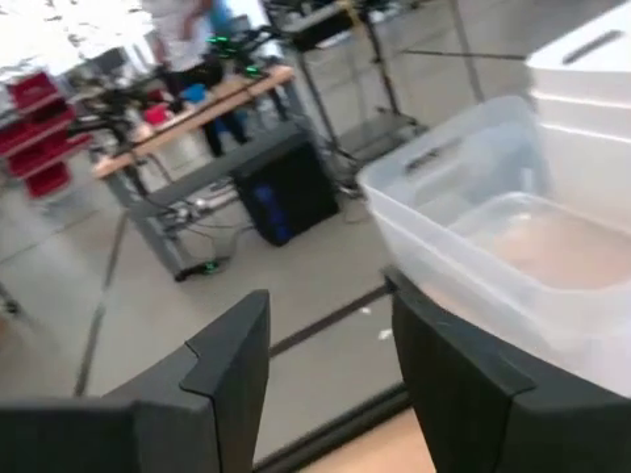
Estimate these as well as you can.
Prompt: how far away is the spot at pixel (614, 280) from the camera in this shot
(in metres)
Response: 0.29 meters.

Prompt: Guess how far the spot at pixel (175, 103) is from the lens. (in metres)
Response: 2.34 meters.

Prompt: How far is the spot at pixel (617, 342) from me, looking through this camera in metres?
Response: 0.20 meters.

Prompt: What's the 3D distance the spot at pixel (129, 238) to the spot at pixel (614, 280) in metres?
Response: 3.65 meters.

